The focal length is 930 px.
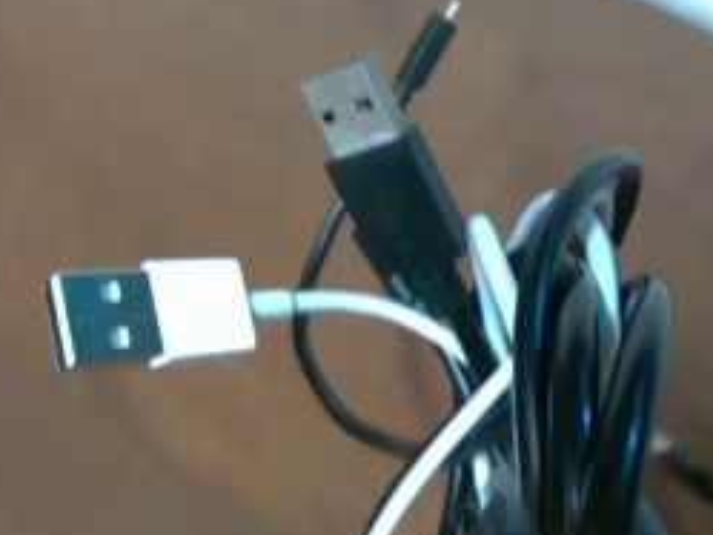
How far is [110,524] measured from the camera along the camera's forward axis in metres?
0.30

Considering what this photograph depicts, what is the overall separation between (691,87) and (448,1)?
0.12 m

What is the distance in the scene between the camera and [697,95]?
1.395ft

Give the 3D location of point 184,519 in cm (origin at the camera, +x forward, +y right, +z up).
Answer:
(29.9, -5.0, -7.7)

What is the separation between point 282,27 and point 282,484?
20.9cm

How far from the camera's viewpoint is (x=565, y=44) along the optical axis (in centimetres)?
43.6

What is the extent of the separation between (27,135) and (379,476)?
18.5 cm

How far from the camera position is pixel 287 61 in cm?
41.0

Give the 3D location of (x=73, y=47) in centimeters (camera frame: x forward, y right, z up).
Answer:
(40.1, -11.0, 8.8)

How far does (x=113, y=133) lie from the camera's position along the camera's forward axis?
0.38 meters

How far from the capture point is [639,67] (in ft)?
1.42

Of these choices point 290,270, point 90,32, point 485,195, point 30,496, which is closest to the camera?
point 30,496

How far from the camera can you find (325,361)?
332 mm

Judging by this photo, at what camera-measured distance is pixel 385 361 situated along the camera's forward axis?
0.33 metres

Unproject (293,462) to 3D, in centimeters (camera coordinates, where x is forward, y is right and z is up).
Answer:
(31.1, -1.9, -6.3)

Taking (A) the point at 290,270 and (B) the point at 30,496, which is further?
(A) the point at 290,270

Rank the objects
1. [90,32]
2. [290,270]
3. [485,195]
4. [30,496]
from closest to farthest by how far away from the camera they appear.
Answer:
[30,496]
[290,270]
[485,195]
[90,32]

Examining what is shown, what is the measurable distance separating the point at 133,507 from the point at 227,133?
153mm

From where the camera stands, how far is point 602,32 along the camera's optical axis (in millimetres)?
442

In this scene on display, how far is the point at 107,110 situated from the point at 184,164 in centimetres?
3.9

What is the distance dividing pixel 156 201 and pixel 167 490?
111 mm

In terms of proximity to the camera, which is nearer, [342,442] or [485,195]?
[342,442]

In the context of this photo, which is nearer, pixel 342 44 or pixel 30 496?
pixel 30 496
